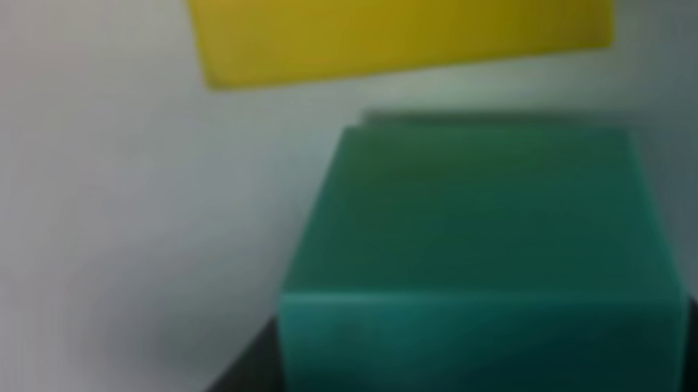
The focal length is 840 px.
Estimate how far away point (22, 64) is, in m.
0.120
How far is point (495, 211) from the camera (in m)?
0.097
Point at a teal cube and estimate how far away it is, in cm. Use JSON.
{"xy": [480, 262], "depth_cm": 8.9}
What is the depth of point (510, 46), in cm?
8.9
